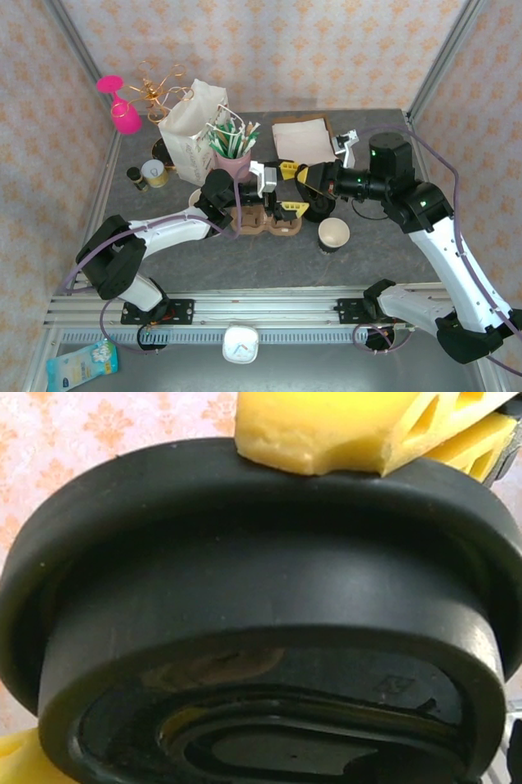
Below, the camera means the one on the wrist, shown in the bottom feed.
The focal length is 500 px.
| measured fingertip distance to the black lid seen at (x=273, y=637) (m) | 0.047 |
